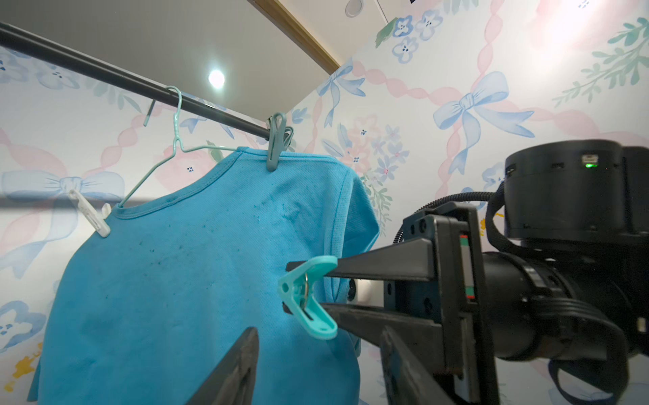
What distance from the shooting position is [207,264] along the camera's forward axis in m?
0.247

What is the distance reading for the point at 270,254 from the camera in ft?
0.778

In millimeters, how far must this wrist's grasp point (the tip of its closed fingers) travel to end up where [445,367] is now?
60

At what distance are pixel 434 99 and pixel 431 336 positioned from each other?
0.589 m

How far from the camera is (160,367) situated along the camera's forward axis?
24.3 centimetres

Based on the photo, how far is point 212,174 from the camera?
267 mm

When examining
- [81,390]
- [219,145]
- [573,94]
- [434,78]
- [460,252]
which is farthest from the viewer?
[219,145]

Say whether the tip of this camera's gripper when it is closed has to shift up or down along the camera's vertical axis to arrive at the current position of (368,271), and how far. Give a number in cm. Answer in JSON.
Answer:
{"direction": "up", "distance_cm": 1.8}

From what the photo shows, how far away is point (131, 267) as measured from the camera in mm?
266

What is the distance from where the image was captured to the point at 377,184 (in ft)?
2.107

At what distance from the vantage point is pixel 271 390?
20.3 cm

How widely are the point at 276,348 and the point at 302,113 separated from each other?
75.2cm

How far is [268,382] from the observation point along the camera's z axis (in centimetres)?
20.5

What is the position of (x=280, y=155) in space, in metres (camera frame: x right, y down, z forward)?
(-0.044, -0.053, 0.252)

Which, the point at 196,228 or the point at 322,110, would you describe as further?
the point at 322,110

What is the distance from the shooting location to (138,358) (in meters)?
0.249

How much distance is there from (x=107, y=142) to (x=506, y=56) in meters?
0.844

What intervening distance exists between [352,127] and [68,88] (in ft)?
2.101

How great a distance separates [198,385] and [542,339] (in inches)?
11.21

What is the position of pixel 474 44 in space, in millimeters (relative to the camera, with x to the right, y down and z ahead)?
(347, -340, 508)

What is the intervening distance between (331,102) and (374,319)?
72.9cm

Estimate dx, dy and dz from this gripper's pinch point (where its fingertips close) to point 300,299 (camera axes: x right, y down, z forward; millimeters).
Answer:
(-10, -6, 21)

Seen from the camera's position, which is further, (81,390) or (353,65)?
(353,65)

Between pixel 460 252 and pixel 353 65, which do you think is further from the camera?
pixel 353 65

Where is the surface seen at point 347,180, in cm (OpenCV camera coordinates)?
(2.8, -2.4, 22.7)

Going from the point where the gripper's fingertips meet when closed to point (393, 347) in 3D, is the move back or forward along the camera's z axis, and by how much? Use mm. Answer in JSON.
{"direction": "back", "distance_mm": 17}

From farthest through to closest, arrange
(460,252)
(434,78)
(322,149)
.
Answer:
1. (322,149)
2. (434,78)
3. (460,252)
